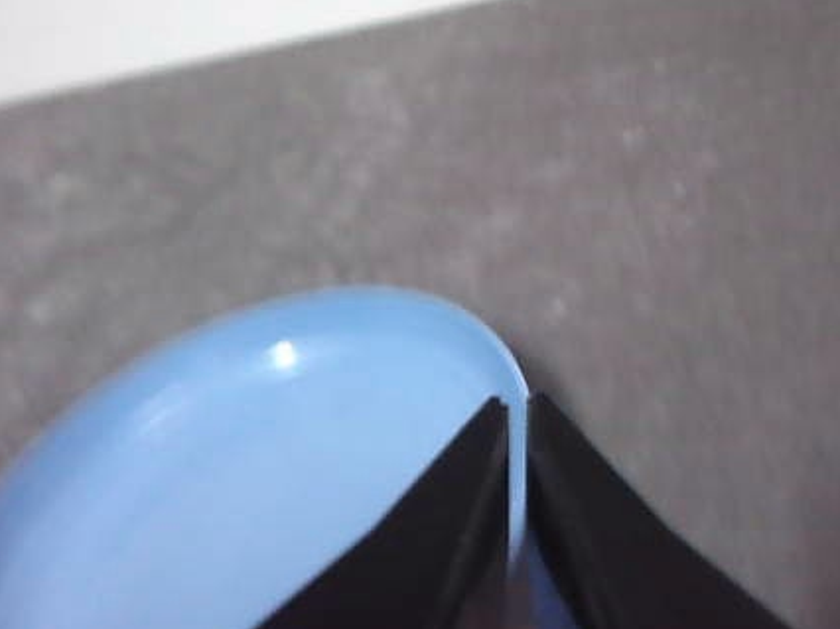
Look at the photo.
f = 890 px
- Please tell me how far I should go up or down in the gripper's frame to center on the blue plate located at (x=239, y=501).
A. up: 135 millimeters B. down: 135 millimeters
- B
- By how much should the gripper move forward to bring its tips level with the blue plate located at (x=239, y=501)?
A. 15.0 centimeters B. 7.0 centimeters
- A
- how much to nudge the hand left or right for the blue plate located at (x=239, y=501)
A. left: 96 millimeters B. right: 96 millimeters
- A
